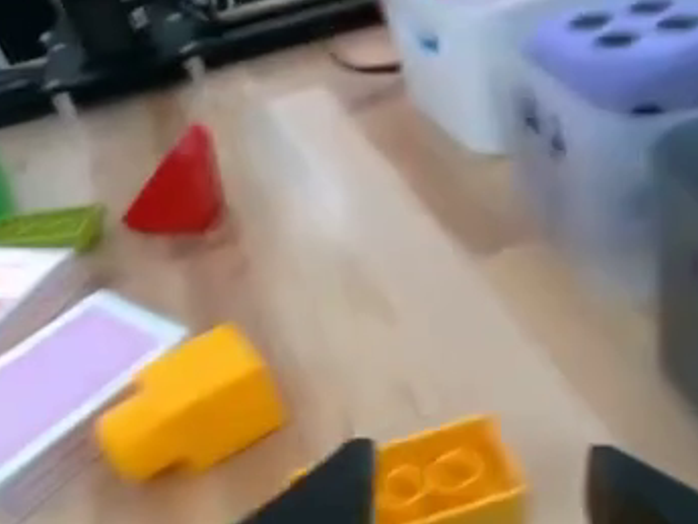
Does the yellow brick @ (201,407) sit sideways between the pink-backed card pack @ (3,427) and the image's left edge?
no

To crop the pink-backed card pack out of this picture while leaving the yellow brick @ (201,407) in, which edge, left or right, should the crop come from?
left

